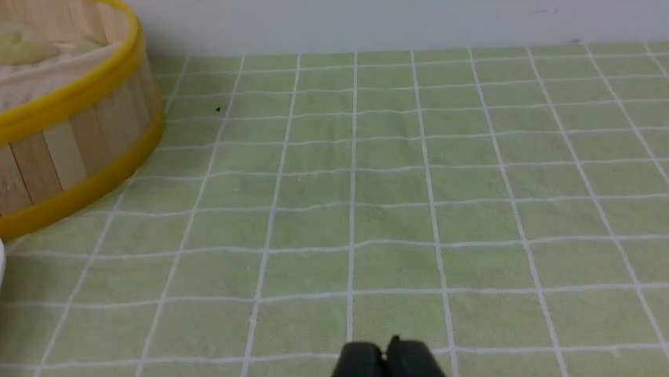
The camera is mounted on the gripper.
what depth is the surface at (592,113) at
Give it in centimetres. 48.6 cm
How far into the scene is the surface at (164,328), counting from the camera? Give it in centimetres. 34.1 cm
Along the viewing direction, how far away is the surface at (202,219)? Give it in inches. 16.1 in
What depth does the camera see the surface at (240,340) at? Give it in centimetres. 33.0 cm
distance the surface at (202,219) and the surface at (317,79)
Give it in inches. 7.6 in
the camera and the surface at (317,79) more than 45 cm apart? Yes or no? yes
